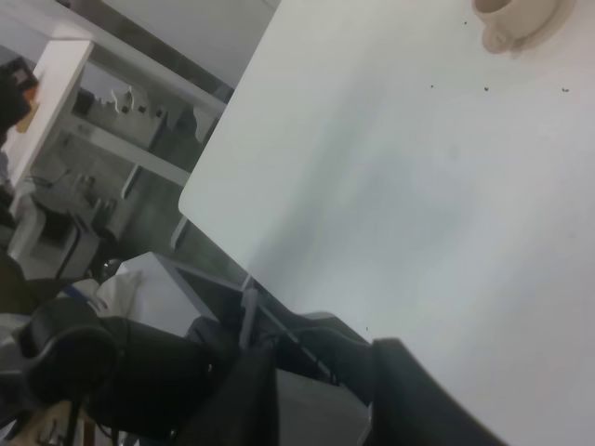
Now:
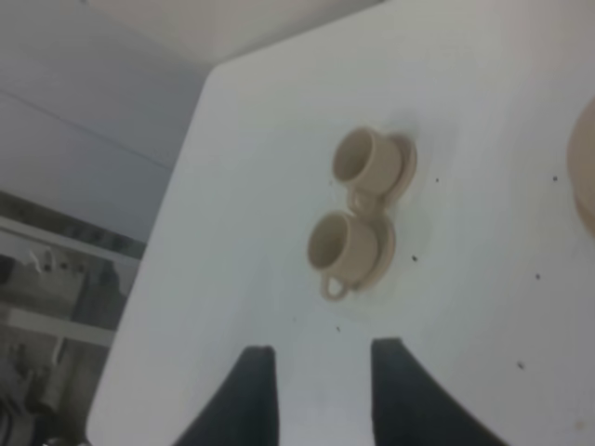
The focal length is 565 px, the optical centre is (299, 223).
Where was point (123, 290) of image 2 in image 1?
[198, 136]
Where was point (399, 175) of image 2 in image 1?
out of view
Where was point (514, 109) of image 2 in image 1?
out of view
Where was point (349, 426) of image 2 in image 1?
[481, 176]
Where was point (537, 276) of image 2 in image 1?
out of view
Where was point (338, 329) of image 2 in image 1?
[486, 90]
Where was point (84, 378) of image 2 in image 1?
[148, 214]
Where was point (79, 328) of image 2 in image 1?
[154, 161]
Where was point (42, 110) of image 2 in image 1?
out of view
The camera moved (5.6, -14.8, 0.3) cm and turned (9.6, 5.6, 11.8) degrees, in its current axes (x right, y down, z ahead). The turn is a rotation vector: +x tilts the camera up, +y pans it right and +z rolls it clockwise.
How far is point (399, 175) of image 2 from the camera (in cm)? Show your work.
Same point in image 1: out of view, so can't triangulate
Depth by eye ≈ 49.5 cm
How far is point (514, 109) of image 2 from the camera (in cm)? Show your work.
Same point in image 1: out of view, so can't triangulate
Depth by eye ≈ 43.2 cm
